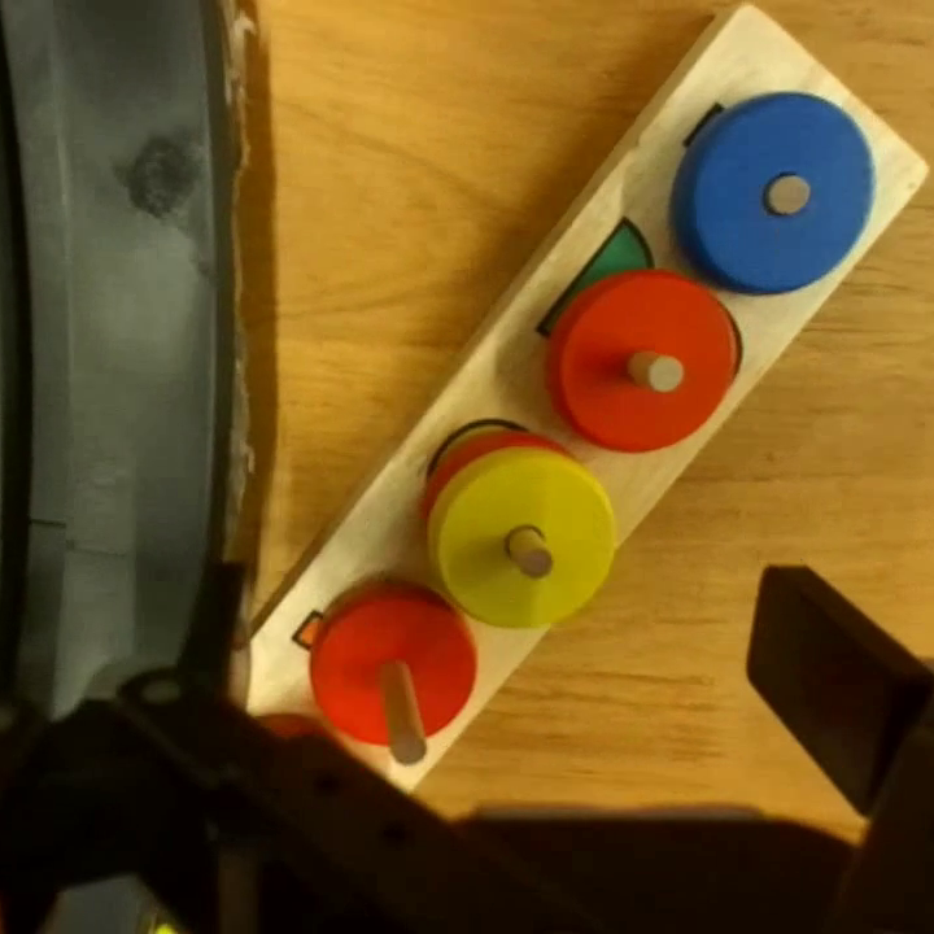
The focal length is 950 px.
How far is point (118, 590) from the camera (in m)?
0.177
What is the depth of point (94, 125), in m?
0.159
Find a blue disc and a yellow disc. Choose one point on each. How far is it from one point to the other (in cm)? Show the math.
Blue disc: pixel (771, 253), depth ≈ 17.9 cm
Yellow disc: pixel (490, 571), depth ≈ 18.4 cm
Offset across the image ≈ 7.9 cm
Depth offset = 18.4 − 17.9 = 0.5 cm
Total distance = √(offset across the image² + depth offset²) = √(7.9² + 0.5²) = 7.9 cm
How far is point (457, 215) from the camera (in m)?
0.203
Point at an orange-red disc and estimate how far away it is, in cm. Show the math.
Position in the image: (597, 376)
Opposite edges: (605, 447), (676, 275)
Apparent span = √((676 − 605)² + (447 − 275)²) = 186 px
Actual span ≈ 3.5 cm
Distance = focal length × actual span ÷ apparent span = 950 × 3.5 ÷ 186 = 17.9 cm
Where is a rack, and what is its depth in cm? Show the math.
Position in the image: (498, 376)
Opposite edges: (478, 337), (668, 489)
Apparent span = √((668 − 478)² + (489 − 337)²) = 243 px
Actual span ≈ 5.2 cm
Distance = focal length × actual span ÷ apparent span = 950 × 5.2 ÷ 243 = 20.3 cm
